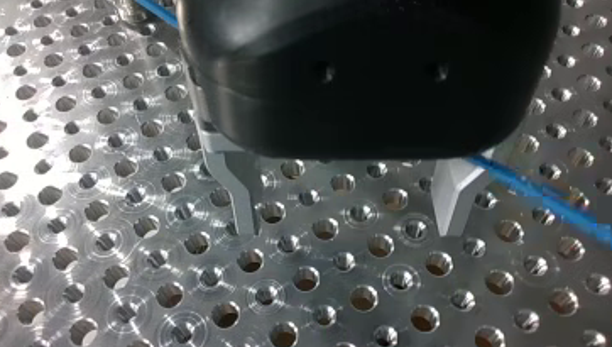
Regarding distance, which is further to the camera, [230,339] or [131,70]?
[131,70]

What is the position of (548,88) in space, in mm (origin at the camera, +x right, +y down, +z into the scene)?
(100, -35, 213)

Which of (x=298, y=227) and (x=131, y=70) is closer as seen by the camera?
(x=298, y=227)

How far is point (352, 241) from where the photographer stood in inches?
6.98

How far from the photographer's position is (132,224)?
0.604 feet

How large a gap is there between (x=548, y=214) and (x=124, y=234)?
0.151 meters

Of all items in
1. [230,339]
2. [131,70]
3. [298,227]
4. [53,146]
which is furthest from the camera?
[131,70]

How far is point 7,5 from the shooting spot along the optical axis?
0.832 feet

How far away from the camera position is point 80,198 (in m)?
0.191

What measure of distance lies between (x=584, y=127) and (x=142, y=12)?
196 mm

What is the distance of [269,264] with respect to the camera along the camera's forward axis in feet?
0.569

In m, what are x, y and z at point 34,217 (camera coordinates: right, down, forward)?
(-0.098, 0.016, 0.187)

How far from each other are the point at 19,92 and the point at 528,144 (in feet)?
0.688

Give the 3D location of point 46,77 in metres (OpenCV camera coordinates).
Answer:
(-0.112, -0.041, 0.226)

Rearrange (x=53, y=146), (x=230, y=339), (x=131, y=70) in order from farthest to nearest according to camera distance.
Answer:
(x=131, y=70) > (x=53, y=146) > (x=230, y=339)

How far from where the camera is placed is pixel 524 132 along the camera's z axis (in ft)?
0.657

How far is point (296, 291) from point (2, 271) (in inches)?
3.97

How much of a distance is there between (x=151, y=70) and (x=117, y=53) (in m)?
0.020

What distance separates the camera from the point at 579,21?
235mm

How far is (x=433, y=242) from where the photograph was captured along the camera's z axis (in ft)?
0.577

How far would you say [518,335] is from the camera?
0.516 ft

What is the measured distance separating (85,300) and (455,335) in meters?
0.120

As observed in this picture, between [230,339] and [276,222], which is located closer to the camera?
[230,339]
